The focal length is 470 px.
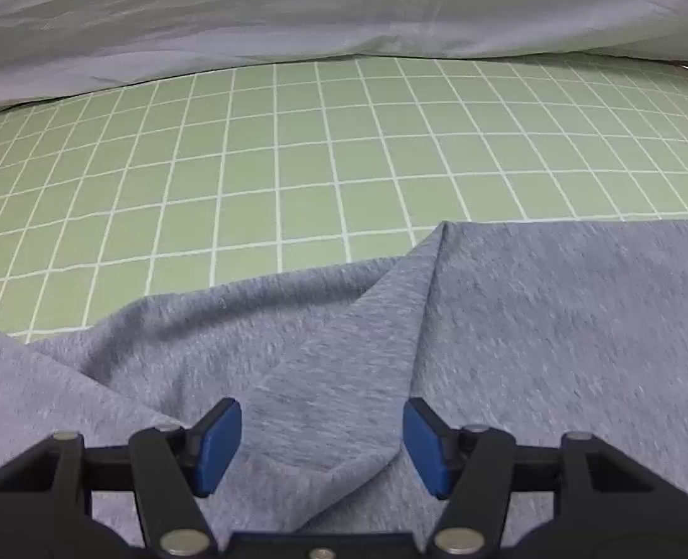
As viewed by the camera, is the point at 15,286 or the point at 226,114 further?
the point at 226,114

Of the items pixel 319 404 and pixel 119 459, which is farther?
pixel 319 404

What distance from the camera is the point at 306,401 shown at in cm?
19.8

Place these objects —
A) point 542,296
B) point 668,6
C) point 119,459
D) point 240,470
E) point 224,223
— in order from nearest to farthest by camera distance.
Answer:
1. point 119,459
2. point 240,470
3. point 542,296
4. point 224,223
5. point 668,6

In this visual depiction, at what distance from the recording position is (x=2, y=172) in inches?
13.09

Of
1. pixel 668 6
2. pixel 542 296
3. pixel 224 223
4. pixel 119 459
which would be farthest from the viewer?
pixel 668 6

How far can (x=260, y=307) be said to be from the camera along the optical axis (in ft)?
0.758

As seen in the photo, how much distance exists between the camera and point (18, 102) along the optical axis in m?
0.393

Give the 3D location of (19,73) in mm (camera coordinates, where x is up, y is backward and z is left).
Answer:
(226, -382, 347)

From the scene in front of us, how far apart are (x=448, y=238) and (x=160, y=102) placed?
0.943 feet

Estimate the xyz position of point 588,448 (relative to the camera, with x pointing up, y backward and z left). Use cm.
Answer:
(-3.2, -7.8, -4.8)

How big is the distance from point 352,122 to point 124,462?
0.307 meters

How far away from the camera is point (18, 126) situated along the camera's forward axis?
0.379 m

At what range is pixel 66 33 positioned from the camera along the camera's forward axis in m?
0.360

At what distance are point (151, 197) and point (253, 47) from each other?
0.648 feet

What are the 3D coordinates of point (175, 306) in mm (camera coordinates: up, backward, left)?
(-13, -225, 84)

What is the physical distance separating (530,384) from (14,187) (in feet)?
1.312

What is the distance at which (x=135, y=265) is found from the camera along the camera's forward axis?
259mm

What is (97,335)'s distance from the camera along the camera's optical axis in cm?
21.1

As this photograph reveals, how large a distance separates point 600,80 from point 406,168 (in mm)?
276

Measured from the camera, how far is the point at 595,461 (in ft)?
0.249

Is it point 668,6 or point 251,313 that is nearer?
point 251,313

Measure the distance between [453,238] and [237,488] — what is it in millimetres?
166
